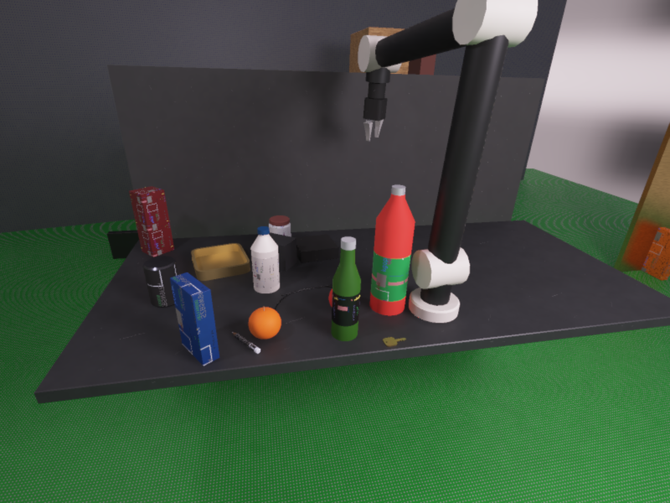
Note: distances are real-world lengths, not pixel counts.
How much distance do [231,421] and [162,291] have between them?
86.2 cm

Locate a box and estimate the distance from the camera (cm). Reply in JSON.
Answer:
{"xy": [195, 317], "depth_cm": 68.9}

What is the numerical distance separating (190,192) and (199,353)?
780 millimetres

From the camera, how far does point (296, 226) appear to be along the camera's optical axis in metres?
1.480

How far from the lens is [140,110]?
1.202 m

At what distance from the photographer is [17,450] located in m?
1.379

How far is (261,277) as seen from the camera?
3.185ft

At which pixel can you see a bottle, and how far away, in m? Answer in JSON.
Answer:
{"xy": [265, 262], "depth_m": 0.952}

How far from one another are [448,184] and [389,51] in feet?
1.361

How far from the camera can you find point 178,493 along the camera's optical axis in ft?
4.112

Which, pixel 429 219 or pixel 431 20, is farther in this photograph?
pixel 429 219

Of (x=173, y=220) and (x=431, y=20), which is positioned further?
(x=173, y=220)

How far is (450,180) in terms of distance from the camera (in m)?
0.761

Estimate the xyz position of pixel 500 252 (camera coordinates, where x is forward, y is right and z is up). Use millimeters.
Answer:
(1265, 563, -4)

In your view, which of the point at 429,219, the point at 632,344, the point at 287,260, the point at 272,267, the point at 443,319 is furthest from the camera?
the point at 632,344

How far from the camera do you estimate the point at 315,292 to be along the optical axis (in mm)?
1000

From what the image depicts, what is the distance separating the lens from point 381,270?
34.29 inches

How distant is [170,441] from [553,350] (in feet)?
6.167

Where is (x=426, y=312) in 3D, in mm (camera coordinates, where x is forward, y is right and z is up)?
(882, 218, -144)
